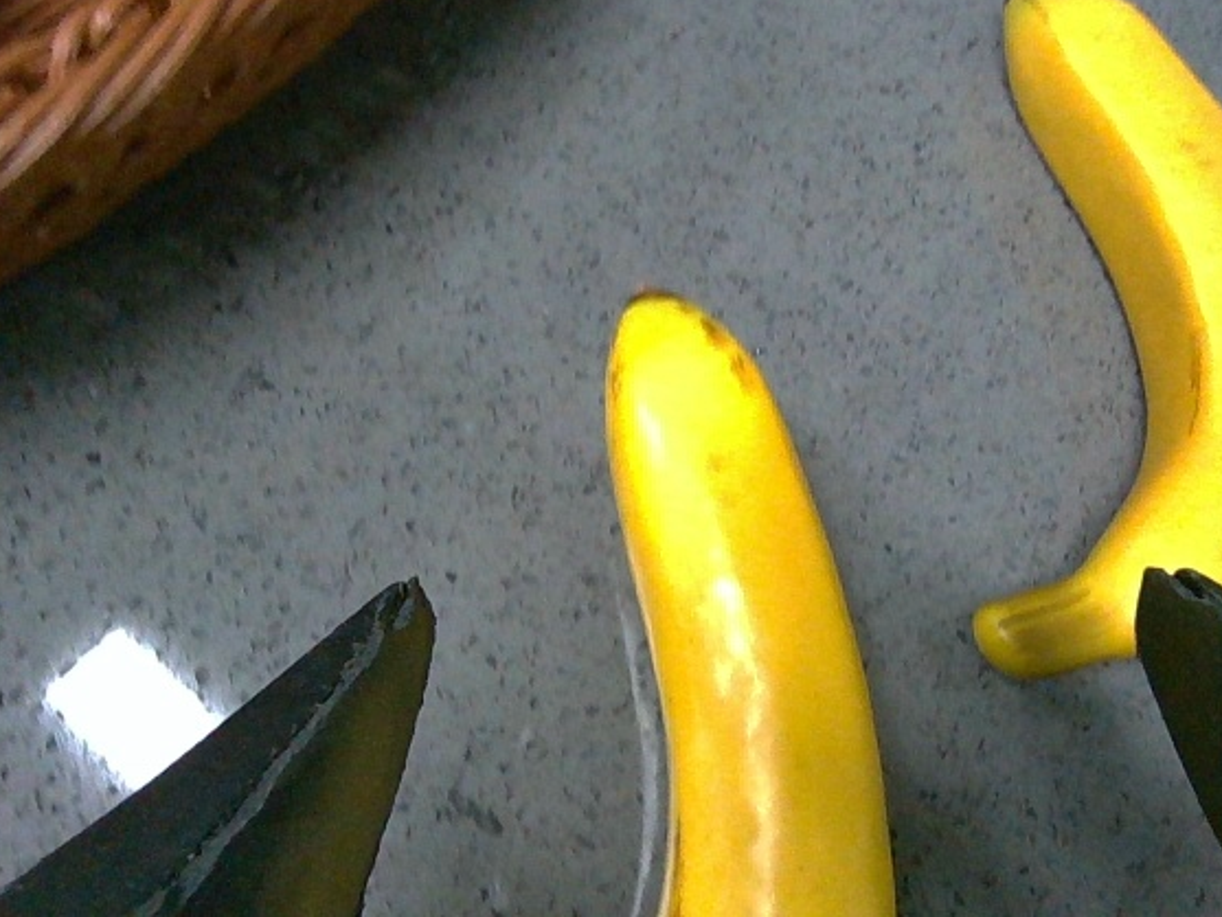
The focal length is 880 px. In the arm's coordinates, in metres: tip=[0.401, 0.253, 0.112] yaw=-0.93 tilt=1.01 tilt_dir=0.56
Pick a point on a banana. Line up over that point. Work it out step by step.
Banana: at (777, 823)
Where the gripper would land: (693, 670)
Error right in the image ≈ 0.012 m
Error up in the image ≈ -0.022 m
Image right, in the arm's axes = (cos(yaw), sin(yaw)) = (cos(-0.93), sin(-0.93)) = (0.598, -0.802)
Image up, in the arm's axes = (-sin(yaw), cos(yaw)) = (0.802, 0.598)
Move = error right × image right + error up × image up = 0.012 × (0.598, -0.802) + (-0.022) × (0.802, 0.598) = (-0.010, -0.023) m
New position = tip + move = (0.401, 0.253) + (-0.010, -0.023) = (0.391, 0.230) m
Length of the move = √((-0.010)² + (-0.023)²) = 0.025 m
Lined up before the move (within 0.02 m)? 0.025 ≥ 0.02, so no
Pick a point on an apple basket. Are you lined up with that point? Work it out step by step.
Apple basket: at (128, 49)
Where the gripper would land: (693, 670)
Error right in the image ≈ -0.103 m
Error up in the image ≈ 0.094 m
Image right, in the arm's axes = (cos(yaw), sin(yaw)) = (cos(-0.93), sin(-0.93)) = (0.598, -0.802)
Image up, in the arm's axes = (-sin(yaw), cos(yaw)) = (0.802, 0.598)
Move = error right × image right + error up × image up = -0.103 × (0.598, -0.802) + 0.094 × (0.802, 0.598) = (0.014, 0.139) m
New position = tip + move = (0.401, 0.253) + (0.014, 0.139) = (0.415, 0.392) m
Length of the move = √(0.014² + 0.139²) = 0.140 m
Lined up (within 0.02 m)? 0.140 ≥ 0.02, so no
